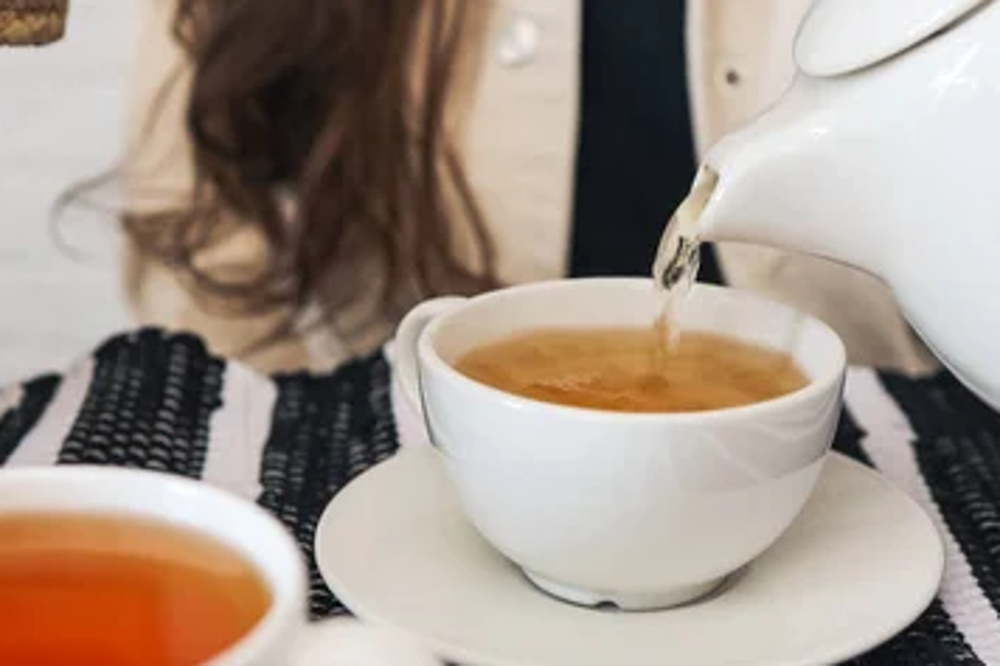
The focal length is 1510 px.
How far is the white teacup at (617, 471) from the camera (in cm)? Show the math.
Opposite edges: (395, 380), (844, 380)
Physical size ≈ 13.9 cm
Size in the image = 844 - 395 = 449 px
Depth = focal length * physical size / size in the image = 1510 * 13.9 / 449 = 46.7 cm
